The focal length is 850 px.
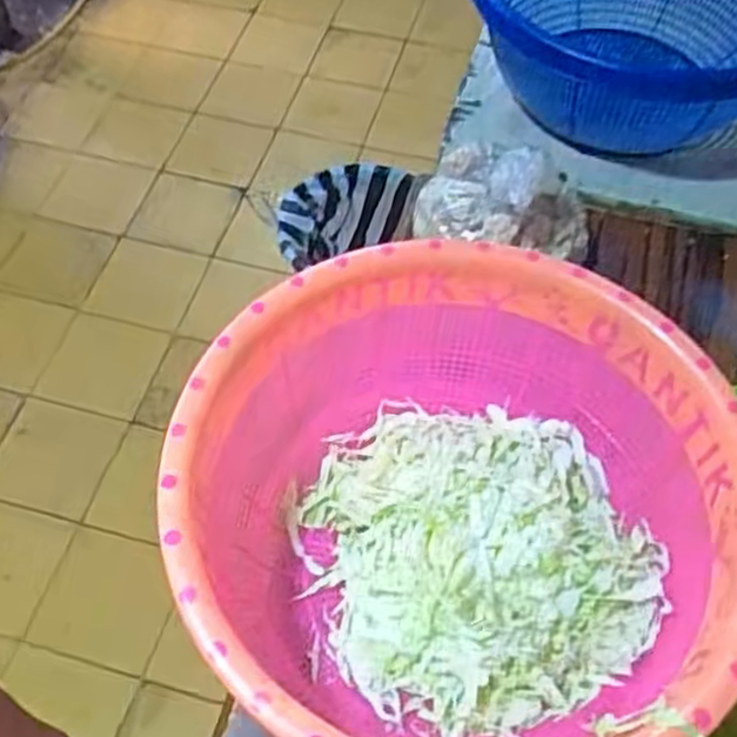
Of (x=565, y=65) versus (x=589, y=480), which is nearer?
(x=589, y=480)

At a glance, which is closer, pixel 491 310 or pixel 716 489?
pixel 716 489

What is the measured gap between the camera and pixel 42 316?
1.57 meters

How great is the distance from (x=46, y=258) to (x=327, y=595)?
4.175 feet

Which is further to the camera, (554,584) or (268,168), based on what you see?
(268,168)

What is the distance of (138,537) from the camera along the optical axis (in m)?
1.34

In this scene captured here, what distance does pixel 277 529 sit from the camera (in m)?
0.57

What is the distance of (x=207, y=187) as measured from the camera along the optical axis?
1761 mm

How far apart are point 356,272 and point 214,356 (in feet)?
0.35

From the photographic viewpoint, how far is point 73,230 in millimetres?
1658

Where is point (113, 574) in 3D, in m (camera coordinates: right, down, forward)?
(-0.391, 0.315, 1.302)

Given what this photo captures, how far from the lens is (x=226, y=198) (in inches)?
68.49

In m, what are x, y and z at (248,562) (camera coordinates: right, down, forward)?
(-0.076, 0.122, 0.537)

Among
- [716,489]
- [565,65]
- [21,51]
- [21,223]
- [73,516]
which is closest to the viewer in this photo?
[716,489]

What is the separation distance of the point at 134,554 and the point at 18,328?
0.51 metres

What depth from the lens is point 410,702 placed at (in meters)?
0.53

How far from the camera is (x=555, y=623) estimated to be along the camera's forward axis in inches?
19.88

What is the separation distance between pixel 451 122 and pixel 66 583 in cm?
91.9

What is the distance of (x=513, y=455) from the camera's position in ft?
1.92

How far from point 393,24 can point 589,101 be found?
132.0cm

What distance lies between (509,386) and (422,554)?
13.1cm

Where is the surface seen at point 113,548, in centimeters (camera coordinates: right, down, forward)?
(-39.9, 28.1, 132.9)

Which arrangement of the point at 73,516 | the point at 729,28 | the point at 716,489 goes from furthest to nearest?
the point at 73,516 → the point at 729,28 → the point at 716,489
